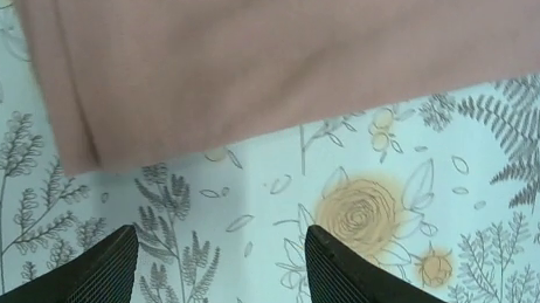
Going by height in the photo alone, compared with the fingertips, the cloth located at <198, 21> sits higher.
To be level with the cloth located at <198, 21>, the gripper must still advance 7.6 cm.
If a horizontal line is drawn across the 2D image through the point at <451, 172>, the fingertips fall below it.
